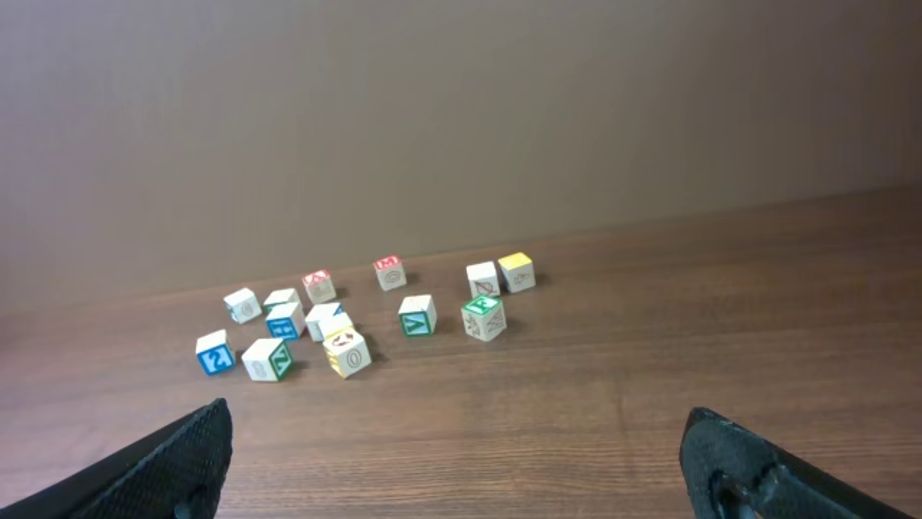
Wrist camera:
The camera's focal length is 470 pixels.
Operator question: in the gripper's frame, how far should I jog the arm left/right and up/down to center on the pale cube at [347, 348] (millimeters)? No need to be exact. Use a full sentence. Aligning the claw with the pale cube at [347, 348] in the gripper frame takes 100 mm to the left and 177 mm down.
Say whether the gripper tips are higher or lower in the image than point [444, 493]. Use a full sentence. In the image, the gripper tips appear higher than point [444, 493].
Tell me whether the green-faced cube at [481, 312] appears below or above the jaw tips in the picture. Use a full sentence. In the picture, the green-faced cube at [481, 312] is above the jaw tips.
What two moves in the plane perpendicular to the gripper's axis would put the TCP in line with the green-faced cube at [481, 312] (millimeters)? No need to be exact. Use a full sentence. The alignment correction needed for the green-faced cube at [481, 312] in the gripper's frame is 21 mm to the right and 154 mm down.
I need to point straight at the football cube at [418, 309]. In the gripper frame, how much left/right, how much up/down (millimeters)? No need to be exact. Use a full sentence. The alignment correction needed for the football cube at [418, 309] in the tool frame is 40 mm to the left and 166 mm down.
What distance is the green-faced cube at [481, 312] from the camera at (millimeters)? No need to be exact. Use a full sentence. Along the camera's viewing axis, the green-faced cube at [481, 312] is 433 mm out.
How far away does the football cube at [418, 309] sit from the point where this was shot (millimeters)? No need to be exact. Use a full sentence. From the look of it, the football cube at [418, 309] is 462 mm from the camera.
